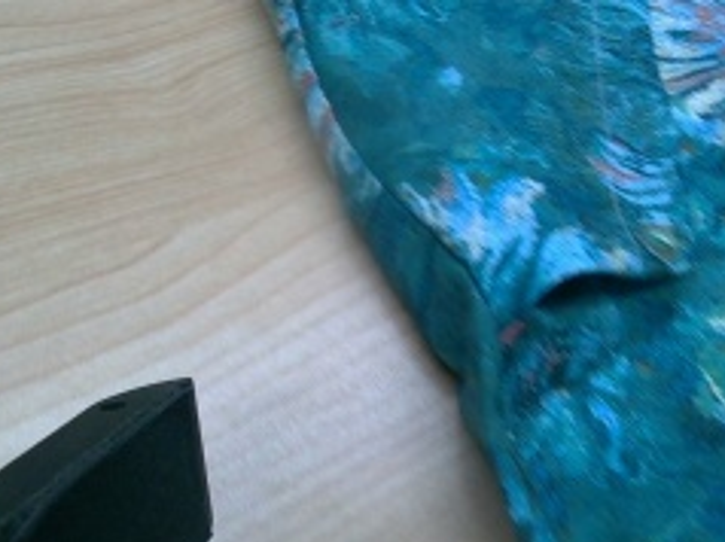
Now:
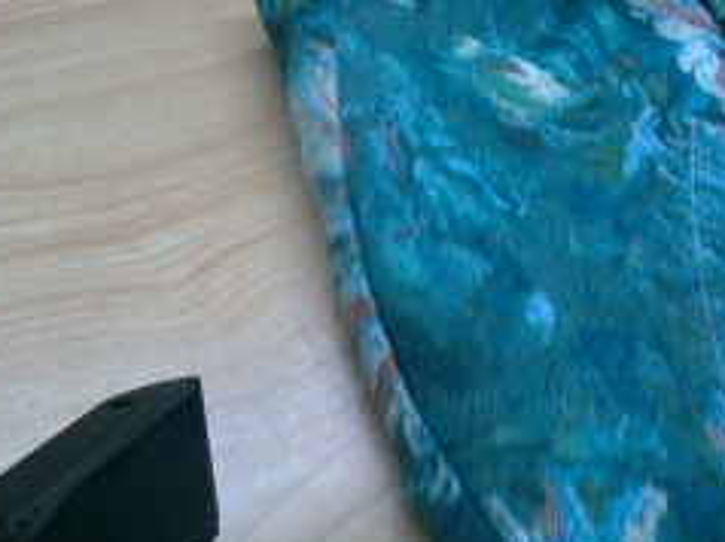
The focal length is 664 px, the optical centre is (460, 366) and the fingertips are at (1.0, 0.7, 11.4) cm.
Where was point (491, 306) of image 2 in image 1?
[410, 73]
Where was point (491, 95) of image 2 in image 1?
out of view
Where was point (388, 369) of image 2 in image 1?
[327, 119]
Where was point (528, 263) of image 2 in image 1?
[444, 50]
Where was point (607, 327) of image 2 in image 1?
[505, 86]
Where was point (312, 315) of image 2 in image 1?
[273, 107]
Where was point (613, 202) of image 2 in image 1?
[523, 17]
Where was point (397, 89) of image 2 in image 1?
out of view
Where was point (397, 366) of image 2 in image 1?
[333, 114]
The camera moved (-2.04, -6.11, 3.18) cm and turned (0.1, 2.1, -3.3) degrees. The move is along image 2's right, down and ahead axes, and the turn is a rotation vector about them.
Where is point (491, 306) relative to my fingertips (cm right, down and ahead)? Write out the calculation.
Match in image 1: (410, 73)
Lens distortion: small
Corrected for the turn = (410, 73) rotated by (-0.1, -2.1, 3.3) degrees = (402, 70)
Disparity in y = 70 - 306 = -236 px
Pixels from centre = 70 - 366 = -296 px
Depth = (focal length × move down - pixels from centre × move ahead) / disparity = (664 × (-6.11) - (-296) × 3.18) / (-236) = (-4057.04 - (-941.28)) / (-236) = -3115.76 / (-236) = 13.2 cm
Right of the camera = (x - centre x) × depth / focal length = (491 - 460) × 13.2 / 664 = 0.6 cm
Down from the camera = (y - centre y) × depth / focal length = (306 - 366) × 13.2 / 664 = -1.2 cm
Offset = (right, down, depth) - fingertips = (0.6, -1.2, 13.2) - (1.0, 0.7, 11.4) = (-0.4, -1.9, 1.8) cm
Between the fingers? no
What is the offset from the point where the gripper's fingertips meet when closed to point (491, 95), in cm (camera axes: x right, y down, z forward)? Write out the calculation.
Match in image 1: out of view, so can't triangulate
Depth by eye ≈ 16.4 cm
Right of the camera = (x - centre x) × depth / focal length = (491 - 460) × 16.4 / 664 = 0.8 cm
Down from the camera = (y - centre y) × depth / focal length = (95 - 366) × 16.4 / 664 = -6.7 cm
Offset = (right, down, depth) - fingertips = (0.8, -6.7, 16.4) - (1.0, 0.7, 11.4) = (-0.2, -7.4, 5.0) cm
Between the fingers? no
